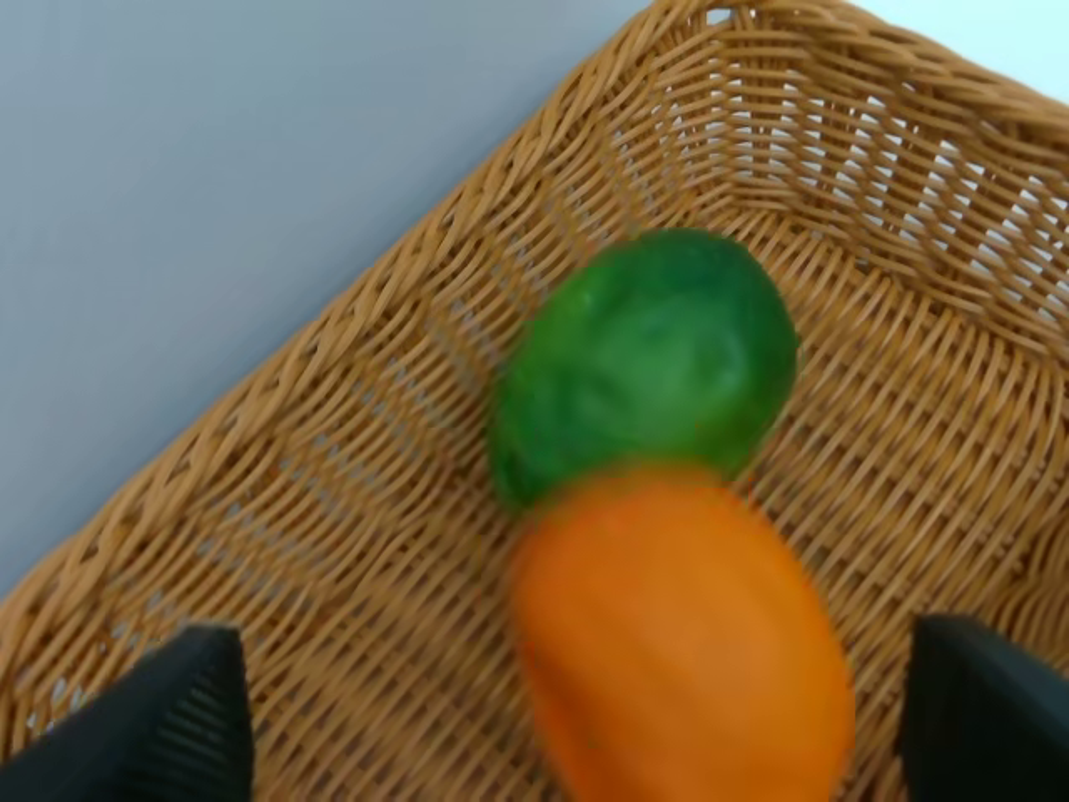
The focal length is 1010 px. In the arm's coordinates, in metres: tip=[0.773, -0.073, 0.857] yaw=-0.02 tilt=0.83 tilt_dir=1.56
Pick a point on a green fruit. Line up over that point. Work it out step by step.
Green fruit: at (658, 355)
Spot straight below the gripper: (564, 760)
Offset right in the picture ≈ 0.021 m
Offset up in the picture ≈ 0.077 m
Picture right, in the arm's axes = (cos(yaw), sin(yaw)) = (cos(-0.02), sin(-0.02)) = (1.000, -0.020)
Picture up, in the arm's axes = (-sin(yaw), cos(yaw)) = (0.020, 1.000)
Move = offset right × picture right + offset up × picture up = 0.021 × (1.000, -0.020) + 0.077 × (0.020, 1.000) = (0.023, 0.077) m
New position = tip + move = (0.773, -0.073) + (0.023, 0.077) = (0.796, 0.004) m
Length of the move = √(0.023² + 0.077²) = 0.080 m
Lined up already (within 0.02 m)? 0.080 ≥ 0.02, so no
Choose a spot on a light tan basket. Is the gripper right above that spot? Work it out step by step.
Light tan basket: at (321, 517)
Spot straight below the gripper: (564, 760)
Offset right in the picture ≈ -0.060 m
Offset up in the picture ≈ 0.058 m
Picture right, in the arm's axes = (cos(yaw), sin(yaw)) = (cos(-0.02), sin(-0.02)) = (1.000, -0.020)
Picture up, in the arm's axes = (-sin(yaw), cos(yaw)) = (0.020, 1.000)
Move = offset right × picture right + offset up × picture up = -0.060 × (1.000, -0.020) + 0.058 × (0.020, 1.000) = (-0.059, 0.059) m
New position = tip + move = (0.773, -0.073) + (-0.059, 0.059) = (0.714, -0.014) m
Length of the move = √((-0.059)² + 0.059²) = 0.083 m
Lined up (within 0.02 m)? 0.083 ≥ 0.02, so no
